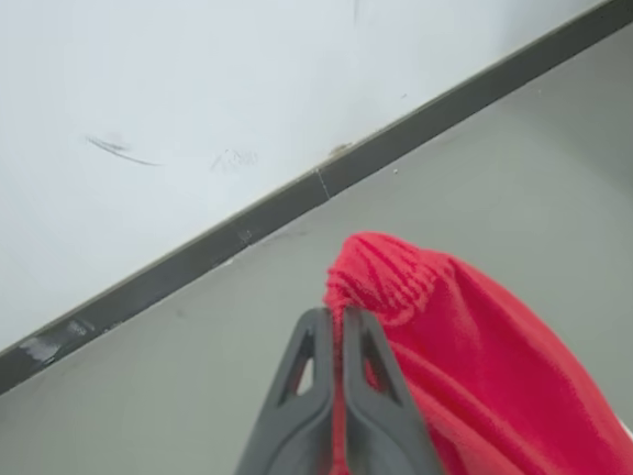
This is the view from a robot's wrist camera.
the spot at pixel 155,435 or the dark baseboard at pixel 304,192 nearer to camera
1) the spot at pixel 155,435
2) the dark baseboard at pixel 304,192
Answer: 1
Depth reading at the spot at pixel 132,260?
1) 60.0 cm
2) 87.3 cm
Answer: 1
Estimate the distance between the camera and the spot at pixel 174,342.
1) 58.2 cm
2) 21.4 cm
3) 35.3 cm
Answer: 1
